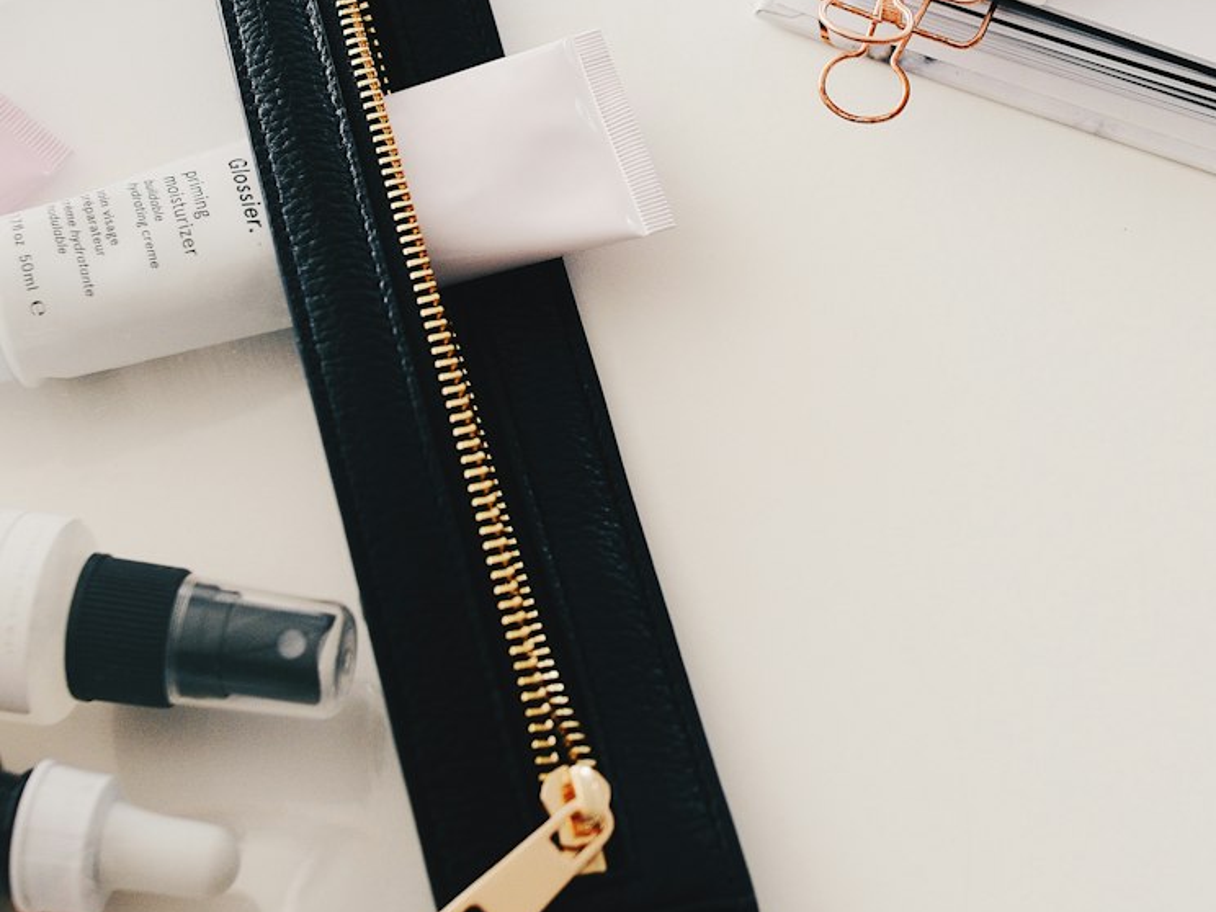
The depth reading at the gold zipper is 41.1 centimeters.
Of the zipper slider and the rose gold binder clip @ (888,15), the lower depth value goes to the zipper slider.
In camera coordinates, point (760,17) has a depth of 50.4 centimeters.
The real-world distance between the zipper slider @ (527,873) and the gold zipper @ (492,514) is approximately 6.7 centimeters.
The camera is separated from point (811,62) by 49.8 centimeters.
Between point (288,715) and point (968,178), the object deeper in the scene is point (968,178).
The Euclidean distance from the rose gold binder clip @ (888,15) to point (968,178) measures 4.1 centimeters.
